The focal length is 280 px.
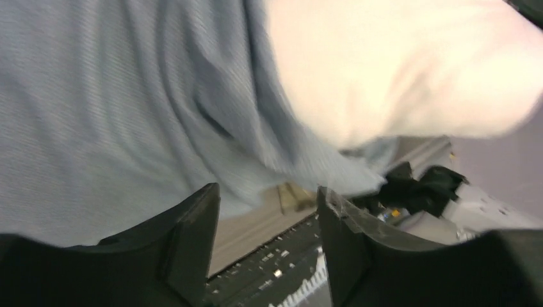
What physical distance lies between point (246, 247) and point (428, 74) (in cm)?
34.4

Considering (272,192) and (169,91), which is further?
(272,192)

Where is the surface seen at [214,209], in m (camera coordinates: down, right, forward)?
(0.026, -0.027, 0.133)

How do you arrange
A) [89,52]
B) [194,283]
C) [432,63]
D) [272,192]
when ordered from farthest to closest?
1. [272,192]
2. [432,63]
3. [89,52]
4. [194,283]

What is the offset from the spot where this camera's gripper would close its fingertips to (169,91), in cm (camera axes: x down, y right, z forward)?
(-5.6, -5.9, 1.7)

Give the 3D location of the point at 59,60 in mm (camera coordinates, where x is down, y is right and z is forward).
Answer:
(-53, -117, 152)

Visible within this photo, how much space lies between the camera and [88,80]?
0.157m

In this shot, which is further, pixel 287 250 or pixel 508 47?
pixel 287 250

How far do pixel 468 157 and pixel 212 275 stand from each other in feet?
2.399

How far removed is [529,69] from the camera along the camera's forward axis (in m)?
0.230

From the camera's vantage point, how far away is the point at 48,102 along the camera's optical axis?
0.507 ft

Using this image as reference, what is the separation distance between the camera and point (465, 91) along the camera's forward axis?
223 millimetres

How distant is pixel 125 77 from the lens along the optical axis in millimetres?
162

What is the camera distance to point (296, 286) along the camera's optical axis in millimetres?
482

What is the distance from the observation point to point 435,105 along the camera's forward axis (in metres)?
0.227

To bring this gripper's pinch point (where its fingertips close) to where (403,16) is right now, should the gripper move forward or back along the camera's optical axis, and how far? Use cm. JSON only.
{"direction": "forward", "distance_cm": 5.1}

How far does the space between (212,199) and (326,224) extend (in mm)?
54

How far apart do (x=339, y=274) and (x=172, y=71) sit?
139 mm

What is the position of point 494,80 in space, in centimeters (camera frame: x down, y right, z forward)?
(-6.2, 18.3, 22.4)

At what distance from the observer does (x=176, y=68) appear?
163 mm

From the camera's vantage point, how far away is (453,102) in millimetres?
228

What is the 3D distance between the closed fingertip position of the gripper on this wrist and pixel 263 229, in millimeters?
319

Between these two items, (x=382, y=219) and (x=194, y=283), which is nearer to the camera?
(x=194, y=283)

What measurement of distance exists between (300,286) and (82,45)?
47.1 cm

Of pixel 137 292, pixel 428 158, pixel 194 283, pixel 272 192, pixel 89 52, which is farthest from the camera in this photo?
pixel 428 158

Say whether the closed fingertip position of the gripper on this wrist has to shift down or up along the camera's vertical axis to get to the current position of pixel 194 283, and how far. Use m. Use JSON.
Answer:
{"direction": "down", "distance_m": 0.030}
